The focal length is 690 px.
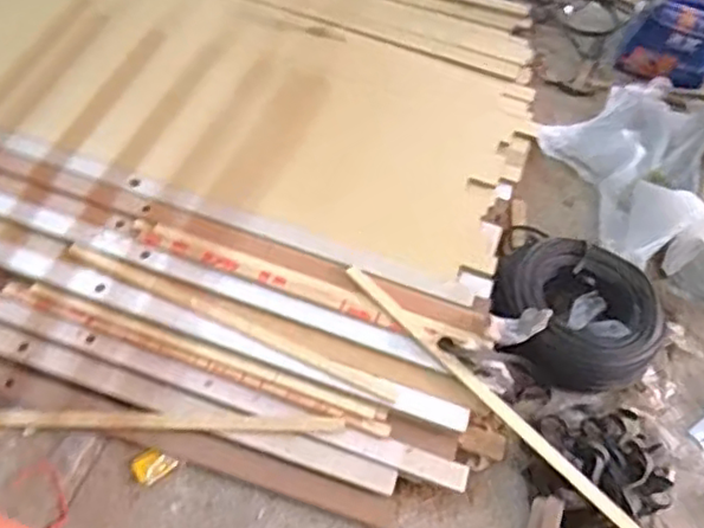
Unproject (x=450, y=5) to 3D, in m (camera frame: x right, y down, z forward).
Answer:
(0.323, -0.860, 2.373)

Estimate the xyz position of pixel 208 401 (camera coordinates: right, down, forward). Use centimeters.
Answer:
(-32.8, 31.6, 154.8)

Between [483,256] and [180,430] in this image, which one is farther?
[483,256]

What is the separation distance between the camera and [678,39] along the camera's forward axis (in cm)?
224.2

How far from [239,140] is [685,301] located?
49.98 inches

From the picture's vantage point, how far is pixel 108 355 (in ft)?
5.14

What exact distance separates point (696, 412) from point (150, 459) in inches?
51.09

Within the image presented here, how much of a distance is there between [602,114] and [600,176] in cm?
28.7

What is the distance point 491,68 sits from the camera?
222.4 cm

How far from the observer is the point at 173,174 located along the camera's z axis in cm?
181.4

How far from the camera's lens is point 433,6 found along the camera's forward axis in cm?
236.0

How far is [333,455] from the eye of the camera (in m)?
1.53

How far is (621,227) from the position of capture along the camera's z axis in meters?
2.00

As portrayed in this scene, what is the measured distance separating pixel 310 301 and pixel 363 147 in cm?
52.6

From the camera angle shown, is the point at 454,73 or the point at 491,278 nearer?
the point at 491,278

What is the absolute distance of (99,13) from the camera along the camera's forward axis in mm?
2059

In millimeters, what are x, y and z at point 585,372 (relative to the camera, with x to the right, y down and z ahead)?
(553, 260, 1683)

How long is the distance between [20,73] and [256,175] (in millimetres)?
754

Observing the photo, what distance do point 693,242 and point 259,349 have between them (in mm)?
1136

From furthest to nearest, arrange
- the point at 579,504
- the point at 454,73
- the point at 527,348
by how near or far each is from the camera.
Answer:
the point at 454,73, the point at 527,348, the point at 579,504

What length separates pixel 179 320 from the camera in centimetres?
161.5

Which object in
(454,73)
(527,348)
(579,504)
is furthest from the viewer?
(454,73)

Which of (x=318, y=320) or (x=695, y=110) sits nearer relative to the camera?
(x=318, y=320)
